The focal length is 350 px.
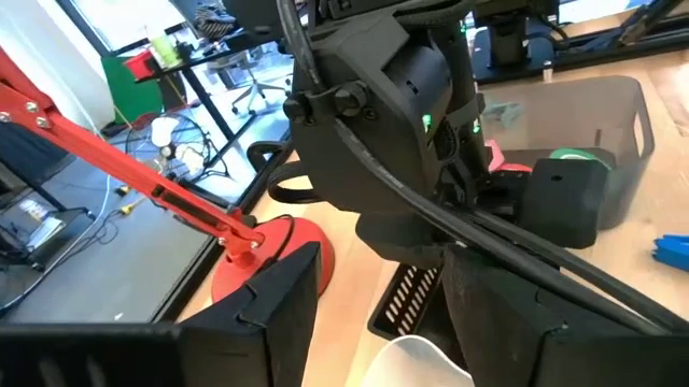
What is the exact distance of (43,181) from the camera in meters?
3.345

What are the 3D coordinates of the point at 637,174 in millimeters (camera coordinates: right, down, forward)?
(232, -18, 275)

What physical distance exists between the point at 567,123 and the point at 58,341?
0.457 meters

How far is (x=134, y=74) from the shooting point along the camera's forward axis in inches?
95.82

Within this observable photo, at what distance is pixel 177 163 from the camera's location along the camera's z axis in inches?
105.82

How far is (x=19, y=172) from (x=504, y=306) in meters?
4.168

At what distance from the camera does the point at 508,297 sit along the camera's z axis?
7.1 centimetres

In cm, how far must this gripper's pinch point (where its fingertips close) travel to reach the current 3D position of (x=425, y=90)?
7.1

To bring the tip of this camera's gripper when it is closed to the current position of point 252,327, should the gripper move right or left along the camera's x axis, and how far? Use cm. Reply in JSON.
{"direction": "left", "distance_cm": 2.6}

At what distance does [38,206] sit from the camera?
9.538 feet

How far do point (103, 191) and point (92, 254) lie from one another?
1.069 m

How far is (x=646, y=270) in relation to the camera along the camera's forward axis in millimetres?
272

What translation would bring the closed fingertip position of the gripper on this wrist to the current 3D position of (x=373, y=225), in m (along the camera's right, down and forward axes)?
(0.005, -0.002, 0.096)

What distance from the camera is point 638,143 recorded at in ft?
1.081

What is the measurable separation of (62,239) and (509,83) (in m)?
3.541

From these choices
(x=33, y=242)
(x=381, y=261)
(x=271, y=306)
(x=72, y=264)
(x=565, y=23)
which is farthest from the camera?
(x=33, y=242)

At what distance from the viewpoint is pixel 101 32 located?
4.146 meters

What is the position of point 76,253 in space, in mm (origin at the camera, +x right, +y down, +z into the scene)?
(-2067, 432, 2634)

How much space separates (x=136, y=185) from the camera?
1.106ft

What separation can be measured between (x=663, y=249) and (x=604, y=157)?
12.9cm

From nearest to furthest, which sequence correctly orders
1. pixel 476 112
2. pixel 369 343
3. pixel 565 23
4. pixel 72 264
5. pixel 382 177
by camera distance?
pixel 382 177 → pixel 476 112 → pixel 369 343 → pixel 565 23 → pixel 72 264

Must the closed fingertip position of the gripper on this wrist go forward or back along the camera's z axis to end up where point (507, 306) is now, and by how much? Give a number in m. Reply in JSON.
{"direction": "back", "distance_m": 0.041}

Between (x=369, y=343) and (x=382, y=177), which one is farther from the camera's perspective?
(x=369, y=343)

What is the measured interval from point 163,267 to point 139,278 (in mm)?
154

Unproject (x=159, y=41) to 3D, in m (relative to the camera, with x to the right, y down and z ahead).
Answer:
(-1.239, -1.027, 2.280)

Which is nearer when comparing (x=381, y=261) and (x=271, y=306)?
(x=271, y=306)

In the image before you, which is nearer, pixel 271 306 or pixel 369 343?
pixel 271 306
